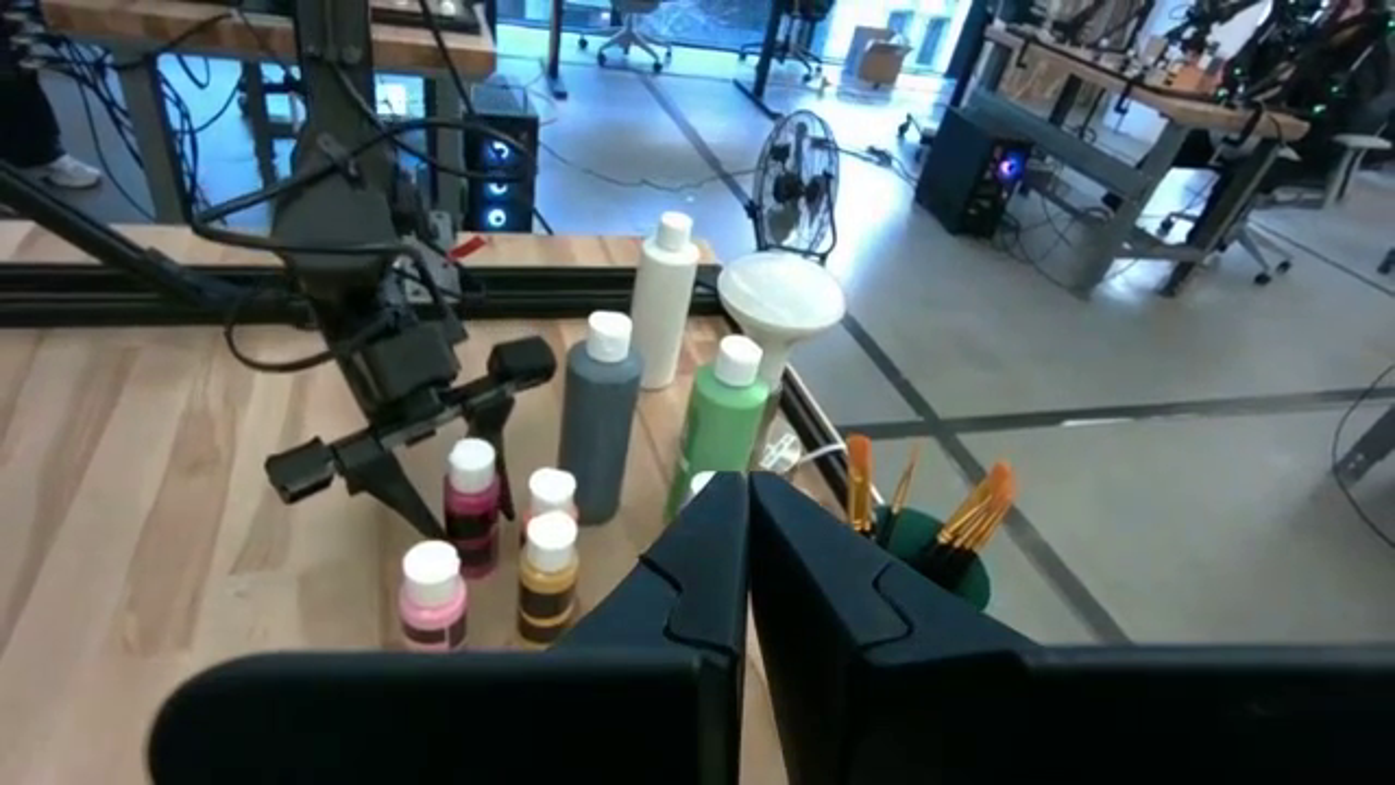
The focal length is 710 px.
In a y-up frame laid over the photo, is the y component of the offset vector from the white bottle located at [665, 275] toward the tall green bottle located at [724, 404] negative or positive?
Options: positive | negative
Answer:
negative
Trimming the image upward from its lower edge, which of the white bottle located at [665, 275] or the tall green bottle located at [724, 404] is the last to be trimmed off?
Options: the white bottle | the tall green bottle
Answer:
the white bottle
